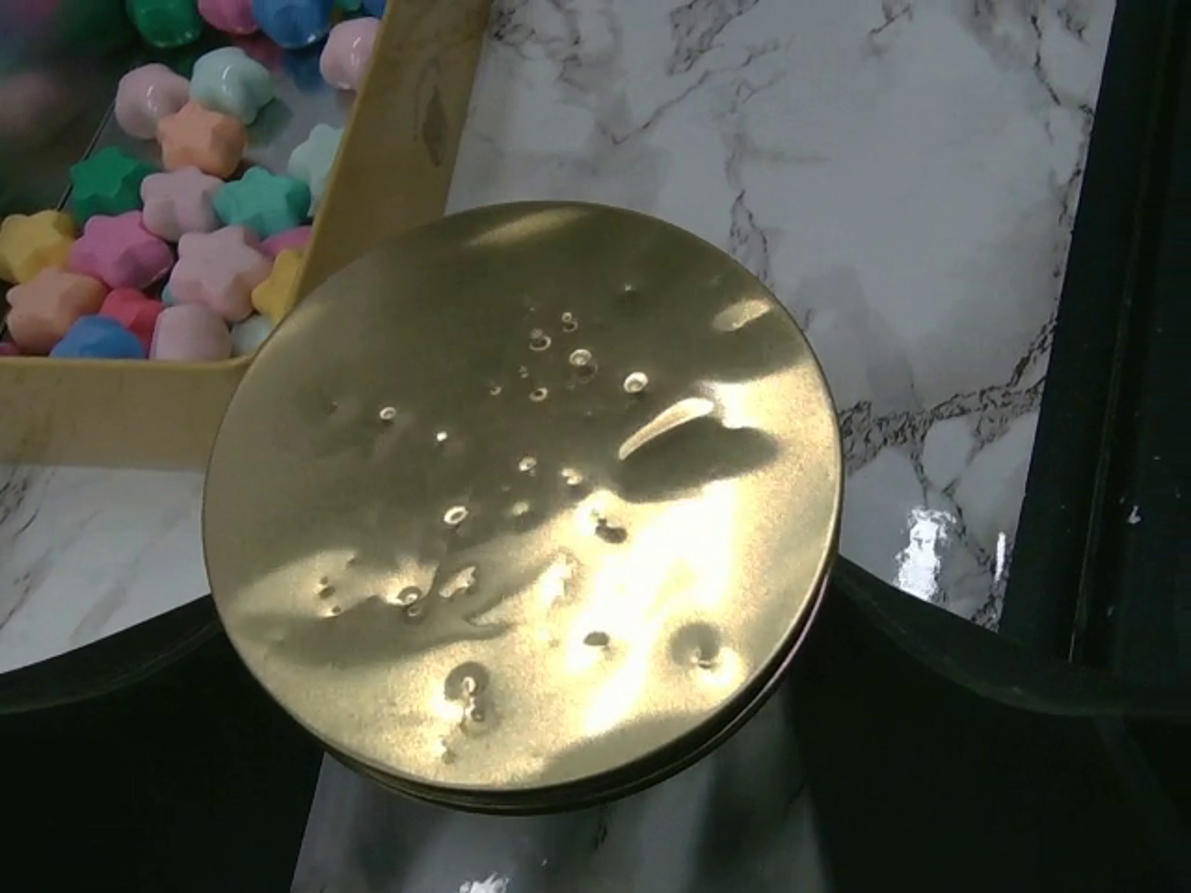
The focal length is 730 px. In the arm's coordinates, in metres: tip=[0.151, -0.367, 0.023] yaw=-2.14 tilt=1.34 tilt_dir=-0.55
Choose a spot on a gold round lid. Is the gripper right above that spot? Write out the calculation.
Gold round lid: at (527, 473)
Spot straight below the gripper: (569, 547)
Gap right in the picture ~ 0.005 m, after correcting for the viewing angle (in raw pixels, the point is left of the landing spot)
Gap up in the picture ~ -0.012 m, after correcting for the viewing angle (in raw pixels, the point is above the landing spot)
Picture right, in the arm's axes = (cos(yaw), sin(yaw)) = (cos(-2.14), sin(-2.14)) = (-0.539, -0.842)
Picture up, in the arm's axes = (-sin(yaw), cos(yaw)) = (0.842, -0.539)
Move = gap right * picture right + gap up * picture up = 0.005 * (-0.539, -0.842) + (-0.012) * (0.842, -0.539) = (-0.013, 0.002) m
New position = tip + move = (0.151, -0.367) + (-0.013, 0.002) = (0.138, -0.365) m
Distance to move = sqrt((-0.013)**2 + 0.002**2) = 0.013 m
Lined up (within 0.02 m)? 0.013 < 0.02, so yes
